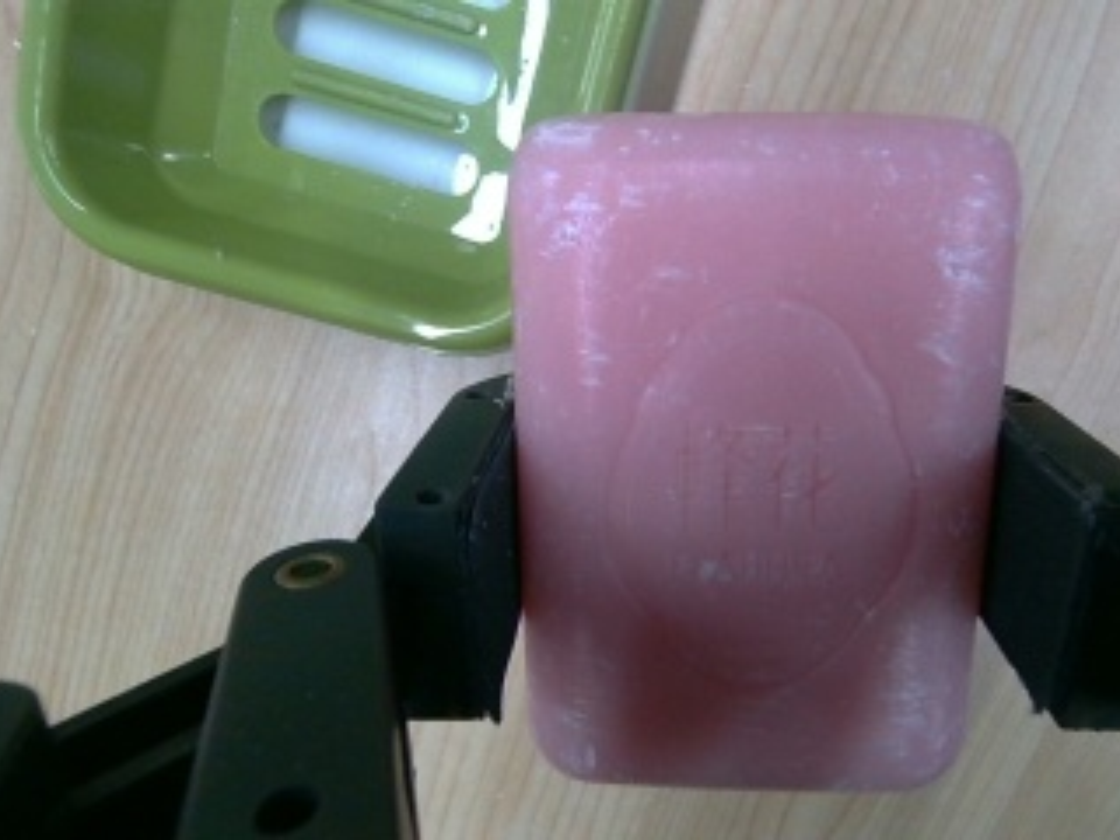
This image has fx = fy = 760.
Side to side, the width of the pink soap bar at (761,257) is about 0.048m.
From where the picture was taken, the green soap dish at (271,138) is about 0.149m away.
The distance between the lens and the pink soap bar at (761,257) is 0.070m.
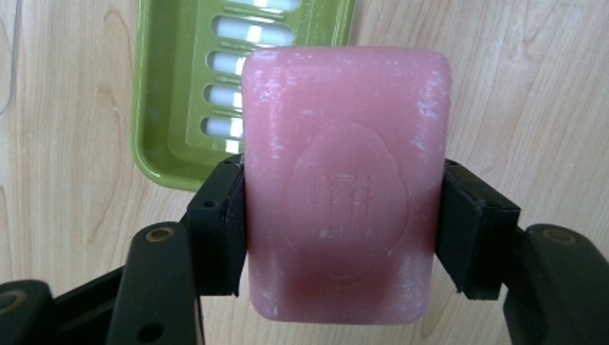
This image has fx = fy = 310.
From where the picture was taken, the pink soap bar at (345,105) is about 0.070m away.
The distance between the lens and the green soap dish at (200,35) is 0.161m.
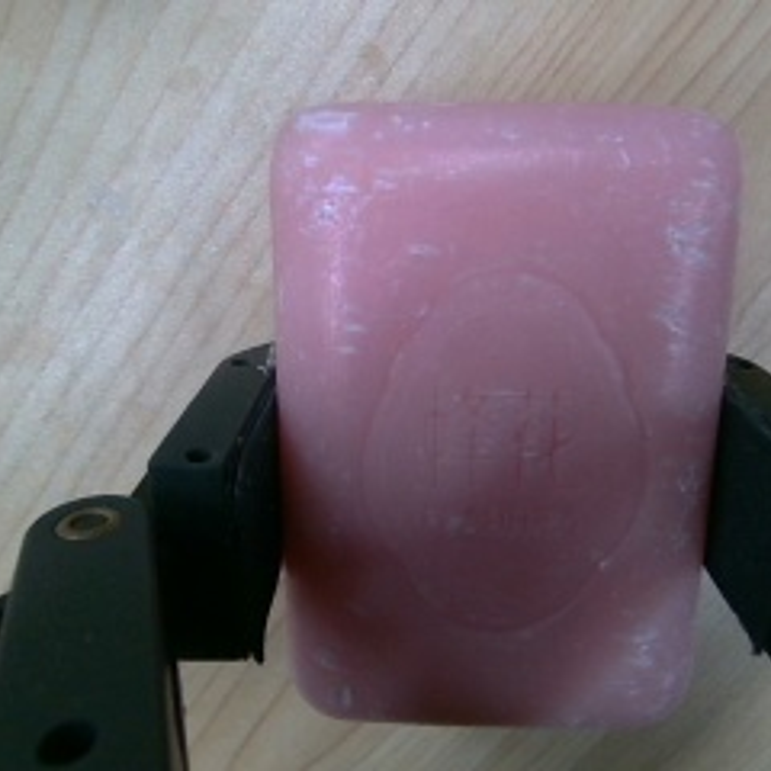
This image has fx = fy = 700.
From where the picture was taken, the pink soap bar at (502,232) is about 0.069m away.
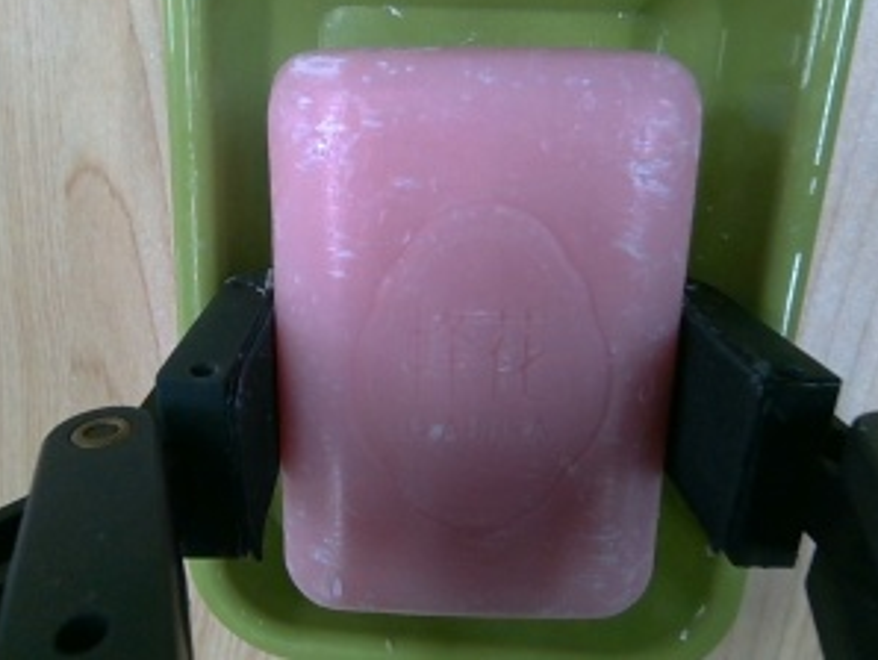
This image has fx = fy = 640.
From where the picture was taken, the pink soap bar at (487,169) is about 0.069m away.
